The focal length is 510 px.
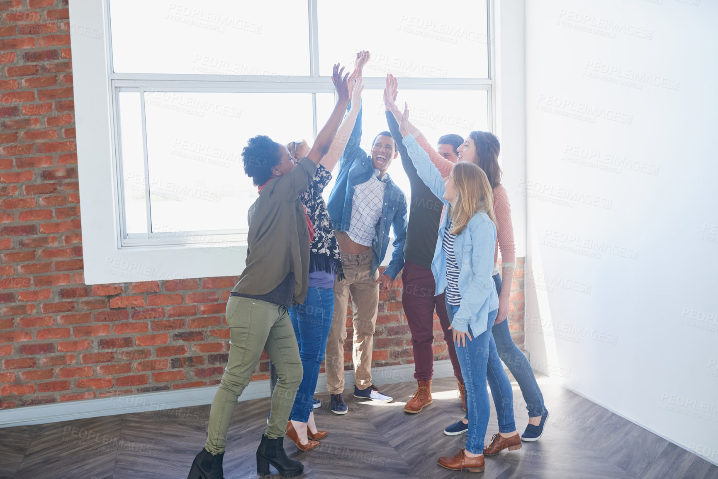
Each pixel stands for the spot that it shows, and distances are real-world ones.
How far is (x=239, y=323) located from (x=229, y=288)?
120 centimetres

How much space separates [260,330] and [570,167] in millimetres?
2209

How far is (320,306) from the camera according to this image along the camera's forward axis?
235 centimetres

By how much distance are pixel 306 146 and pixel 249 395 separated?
63.4 inches

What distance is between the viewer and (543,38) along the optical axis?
342cm

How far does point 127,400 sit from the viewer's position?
3.08m

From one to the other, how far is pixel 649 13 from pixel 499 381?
6.43ft

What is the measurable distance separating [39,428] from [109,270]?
37.9 inches

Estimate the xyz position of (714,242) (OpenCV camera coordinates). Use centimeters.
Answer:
(155, 1, 224)

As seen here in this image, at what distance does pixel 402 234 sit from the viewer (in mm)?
3074

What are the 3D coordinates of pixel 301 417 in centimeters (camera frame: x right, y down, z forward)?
(-27, 85, 244)

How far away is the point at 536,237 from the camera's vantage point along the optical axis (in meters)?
3.57

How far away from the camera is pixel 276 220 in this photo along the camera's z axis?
205 centimetres

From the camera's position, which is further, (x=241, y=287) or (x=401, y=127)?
(x=401, y=127)

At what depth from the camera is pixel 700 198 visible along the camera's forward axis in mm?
2322

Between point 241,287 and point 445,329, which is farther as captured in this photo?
point 445,329

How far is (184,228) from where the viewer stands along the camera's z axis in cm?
330

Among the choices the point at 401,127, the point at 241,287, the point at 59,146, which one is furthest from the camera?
the point at 59,146

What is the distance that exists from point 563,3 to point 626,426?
2.50m

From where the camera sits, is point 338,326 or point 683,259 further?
point 338,326

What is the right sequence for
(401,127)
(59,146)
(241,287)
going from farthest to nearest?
(59,146)
(401,127)
(241,287)

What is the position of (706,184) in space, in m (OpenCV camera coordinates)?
(1.55, -0.24, 2.29)

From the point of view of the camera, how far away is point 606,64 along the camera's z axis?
9.35 ft
